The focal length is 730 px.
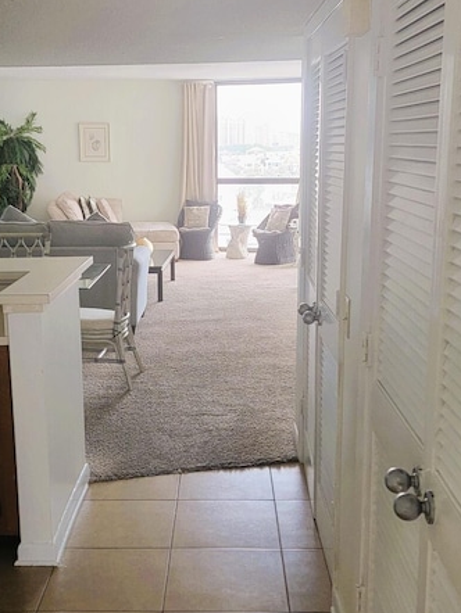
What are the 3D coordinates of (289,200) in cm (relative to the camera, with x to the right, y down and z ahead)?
(82, -148, 1025)

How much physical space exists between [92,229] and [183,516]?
2787 millimetres

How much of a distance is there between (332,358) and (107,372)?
2714 mm

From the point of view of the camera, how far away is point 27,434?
2.62 m

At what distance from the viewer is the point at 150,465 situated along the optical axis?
3.54 metres

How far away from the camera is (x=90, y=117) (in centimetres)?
985

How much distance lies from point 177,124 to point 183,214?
1.26 metres

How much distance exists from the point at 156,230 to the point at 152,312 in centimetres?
232

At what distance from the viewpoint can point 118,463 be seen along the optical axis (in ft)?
11.7

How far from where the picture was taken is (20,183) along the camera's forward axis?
930cm

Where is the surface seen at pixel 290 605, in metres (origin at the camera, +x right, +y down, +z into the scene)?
(0.20, 1.02, 2.48)

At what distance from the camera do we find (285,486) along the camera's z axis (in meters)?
3.35

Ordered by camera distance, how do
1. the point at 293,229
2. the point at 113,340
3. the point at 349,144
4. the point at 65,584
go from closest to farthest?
1. the point at 349,144
2. the point at 65,584
3. the point at 113,340
4. the point at 293,229

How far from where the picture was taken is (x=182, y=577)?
2645 millimetres

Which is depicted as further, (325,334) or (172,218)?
(172,218)

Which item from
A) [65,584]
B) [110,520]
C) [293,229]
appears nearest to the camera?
[65,584]

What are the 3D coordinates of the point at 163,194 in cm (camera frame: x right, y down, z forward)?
(-93, -154, 1003)

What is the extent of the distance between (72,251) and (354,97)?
3.60 meters

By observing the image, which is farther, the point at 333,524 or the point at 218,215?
the point at 218,215

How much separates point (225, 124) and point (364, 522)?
8.71 metres

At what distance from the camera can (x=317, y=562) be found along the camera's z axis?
274 cm

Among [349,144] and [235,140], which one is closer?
[349,144]

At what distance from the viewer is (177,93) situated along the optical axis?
979 centimetres
